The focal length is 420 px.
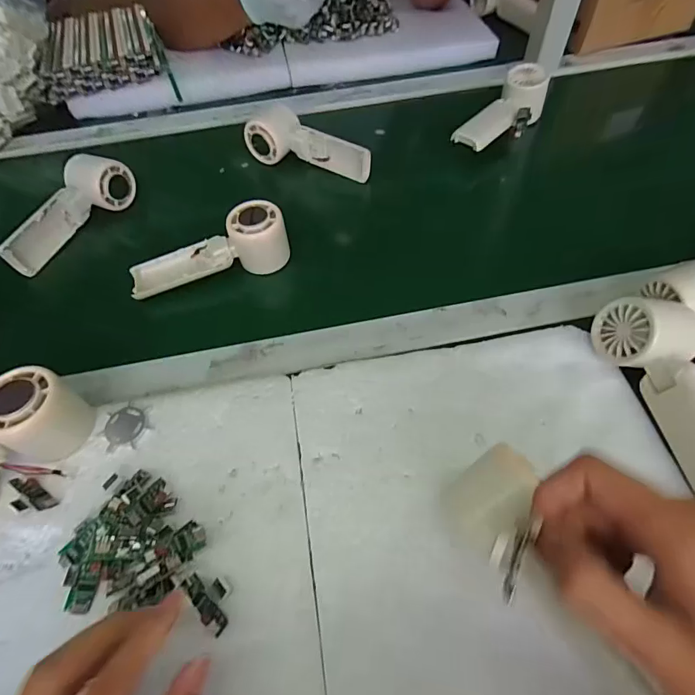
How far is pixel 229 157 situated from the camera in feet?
2.299

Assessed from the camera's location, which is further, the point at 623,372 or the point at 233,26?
the point at 233,26

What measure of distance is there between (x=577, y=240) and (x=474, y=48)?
36.2 centimetres

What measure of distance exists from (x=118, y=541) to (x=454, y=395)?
262 mm

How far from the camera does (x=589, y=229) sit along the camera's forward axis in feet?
2.394

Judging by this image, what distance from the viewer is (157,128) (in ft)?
2.033

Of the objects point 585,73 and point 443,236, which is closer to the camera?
point 585,73

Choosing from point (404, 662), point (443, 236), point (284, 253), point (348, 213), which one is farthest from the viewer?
point (443, 236)

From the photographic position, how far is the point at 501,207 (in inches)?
31.63

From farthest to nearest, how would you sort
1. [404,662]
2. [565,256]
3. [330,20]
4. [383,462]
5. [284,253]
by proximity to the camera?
1. [565,256]
2. [330,20]
3. [284,253]
4. [383,462]
5. [404,662]

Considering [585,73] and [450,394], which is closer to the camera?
[450,394]

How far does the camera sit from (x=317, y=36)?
65.6 centimetres

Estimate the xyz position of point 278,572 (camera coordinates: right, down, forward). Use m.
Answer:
(-0.046, 0.150, 0.277)

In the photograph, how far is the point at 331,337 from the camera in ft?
1.292

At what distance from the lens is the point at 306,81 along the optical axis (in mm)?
642

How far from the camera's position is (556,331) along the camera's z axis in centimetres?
36.9

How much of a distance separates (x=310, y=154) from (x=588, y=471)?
0.490 metres

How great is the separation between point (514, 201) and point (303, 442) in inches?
27.47

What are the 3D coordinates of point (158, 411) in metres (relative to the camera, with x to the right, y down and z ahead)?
(-0.155, 0.053, 0.342)

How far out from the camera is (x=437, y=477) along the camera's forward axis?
0.301 metres

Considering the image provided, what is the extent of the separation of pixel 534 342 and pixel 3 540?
17.11 inches

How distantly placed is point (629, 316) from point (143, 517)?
0.384 metres

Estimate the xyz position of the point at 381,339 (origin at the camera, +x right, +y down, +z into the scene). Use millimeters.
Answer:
(32, -8, 390)
